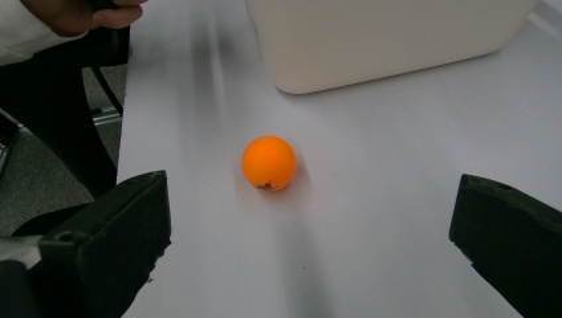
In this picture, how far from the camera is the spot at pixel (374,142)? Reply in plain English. From the viewpoint of this photo, the spot at pixel (374,142) is 9.5 in away.
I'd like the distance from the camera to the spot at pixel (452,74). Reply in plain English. The depth of the spot at pixel (452,74) is 10.8 in.
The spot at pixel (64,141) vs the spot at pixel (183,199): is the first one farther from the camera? yep
